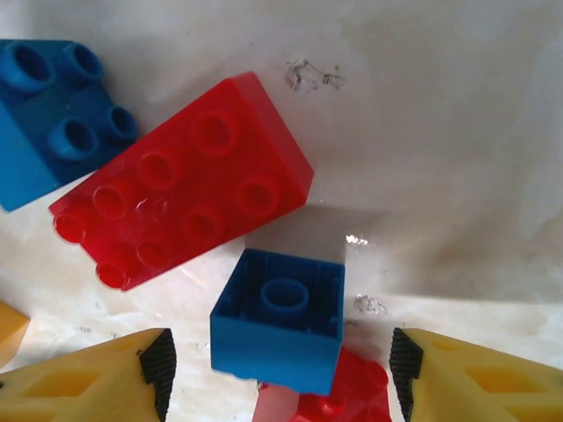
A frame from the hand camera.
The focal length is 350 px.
My fingers need to get to the red lego seen at (222, 169). Left or right, up or down, forward or back, by how much each in cm? Roughly is fine. 1cm to the left, then 5cm up, then 0cm forward.
For this image, determine the depth of the smallest blue brick seen at (276, 316). Report lengths in cm. Roughly is fine. 8cm.
